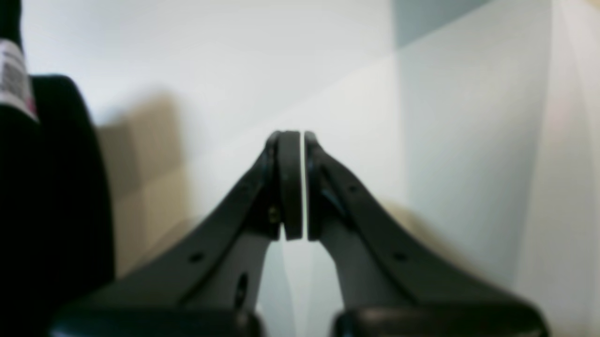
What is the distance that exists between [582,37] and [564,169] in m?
0.113

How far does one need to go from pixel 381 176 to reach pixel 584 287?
0.155m

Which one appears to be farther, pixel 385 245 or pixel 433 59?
pixel 433 59

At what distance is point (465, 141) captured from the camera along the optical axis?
181mm

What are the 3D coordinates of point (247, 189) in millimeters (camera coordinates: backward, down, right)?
(-83, 7, -17)

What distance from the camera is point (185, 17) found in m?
0.188

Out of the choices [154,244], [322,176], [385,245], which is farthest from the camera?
[154,244]

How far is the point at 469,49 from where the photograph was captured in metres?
0.192

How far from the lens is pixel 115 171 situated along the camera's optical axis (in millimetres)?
167

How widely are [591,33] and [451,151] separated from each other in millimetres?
162

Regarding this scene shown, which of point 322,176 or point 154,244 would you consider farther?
point 154,244

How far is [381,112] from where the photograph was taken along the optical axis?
182 mm

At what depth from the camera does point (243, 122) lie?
0.578 ft

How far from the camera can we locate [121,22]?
0.606ft

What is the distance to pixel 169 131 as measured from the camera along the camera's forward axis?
0.568 ft

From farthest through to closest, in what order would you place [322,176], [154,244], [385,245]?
[154,244] > [322,176] > [385,245]

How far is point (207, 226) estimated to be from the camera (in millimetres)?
68

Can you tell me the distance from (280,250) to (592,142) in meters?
0.241

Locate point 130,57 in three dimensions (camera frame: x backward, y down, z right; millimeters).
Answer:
(-181, -79, -121)

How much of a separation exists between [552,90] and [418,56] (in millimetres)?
105

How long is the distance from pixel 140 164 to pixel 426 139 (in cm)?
19.5

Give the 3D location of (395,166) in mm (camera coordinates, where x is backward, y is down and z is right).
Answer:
(-176, -2, 65)

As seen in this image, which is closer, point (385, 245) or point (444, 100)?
point (385, 245)
